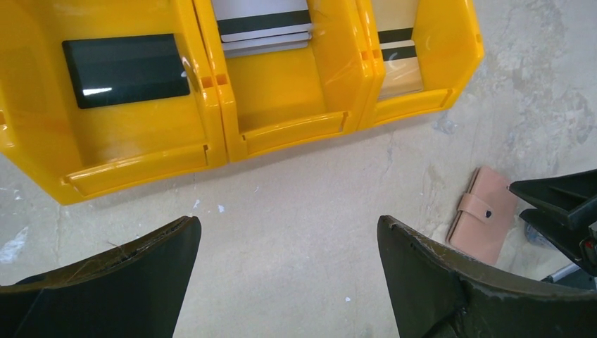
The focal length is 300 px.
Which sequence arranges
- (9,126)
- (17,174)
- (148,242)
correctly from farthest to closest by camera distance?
(17,174)
(9,126)
(148,242)

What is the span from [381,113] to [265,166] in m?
0.119

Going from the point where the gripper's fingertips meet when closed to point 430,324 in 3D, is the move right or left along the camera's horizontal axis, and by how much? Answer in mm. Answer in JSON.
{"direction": "right", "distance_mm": 45}

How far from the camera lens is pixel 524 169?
0.402 meters

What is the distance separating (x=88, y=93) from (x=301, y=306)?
26.8 cm

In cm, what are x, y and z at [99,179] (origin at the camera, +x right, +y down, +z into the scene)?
(-14.2, 0.6, 20.9)

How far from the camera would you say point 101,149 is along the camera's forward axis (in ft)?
0.796

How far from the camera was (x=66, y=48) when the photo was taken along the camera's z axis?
0.232 meters

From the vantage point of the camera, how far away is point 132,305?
88 mm

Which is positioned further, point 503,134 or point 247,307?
point 503,134

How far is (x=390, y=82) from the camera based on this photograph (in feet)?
1.056

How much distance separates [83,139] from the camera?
23.6 centimetres

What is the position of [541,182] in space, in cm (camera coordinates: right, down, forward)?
(24.5, 1.0, 30.8)

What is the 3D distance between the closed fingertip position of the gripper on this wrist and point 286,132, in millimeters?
119

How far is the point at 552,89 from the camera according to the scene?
418 mm

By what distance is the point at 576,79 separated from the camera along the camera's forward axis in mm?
434

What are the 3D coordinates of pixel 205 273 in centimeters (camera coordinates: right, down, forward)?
(-8.8, 9.2, 27.2)

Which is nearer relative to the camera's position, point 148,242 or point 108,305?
point 108,305

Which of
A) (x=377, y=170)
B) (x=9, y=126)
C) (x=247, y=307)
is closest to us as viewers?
(x=9, y=126)

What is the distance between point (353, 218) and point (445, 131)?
0.514 feet

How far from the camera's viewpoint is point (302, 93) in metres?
0.296

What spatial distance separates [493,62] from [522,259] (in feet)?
0.865

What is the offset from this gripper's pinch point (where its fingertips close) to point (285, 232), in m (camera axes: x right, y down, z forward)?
(-0.009, 0.034, 0.148)

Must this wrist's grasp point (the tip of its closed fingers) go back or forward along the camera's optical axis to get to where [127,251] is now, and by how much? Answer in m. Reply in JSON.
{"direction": "back", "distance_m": 0.054}

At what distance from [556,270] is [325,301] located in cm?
35.3

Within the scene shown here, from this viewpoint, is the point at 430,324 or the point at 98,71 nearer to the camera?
the point at 430,324

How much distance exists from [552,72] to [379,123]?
1.038 feet
